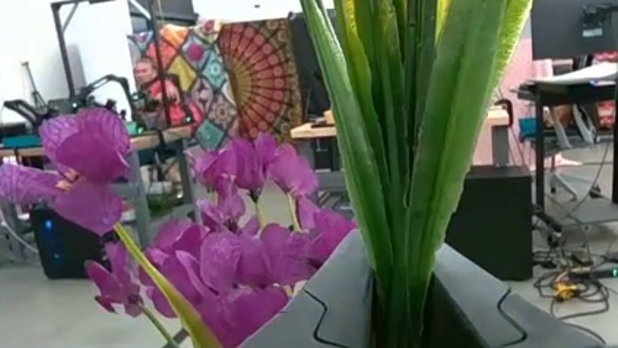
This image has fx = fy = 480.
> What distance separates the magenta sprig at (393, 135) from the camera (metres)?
0.09m
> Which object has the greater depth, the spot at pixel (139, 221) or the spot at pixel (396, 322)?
the spot at pixel (139, 221)
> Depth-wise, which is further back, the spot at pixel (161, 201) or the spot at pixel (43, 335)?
the spot at pixel (161, 201)
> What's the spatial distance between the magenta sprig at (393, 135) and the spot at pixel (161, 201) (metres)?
3.68m
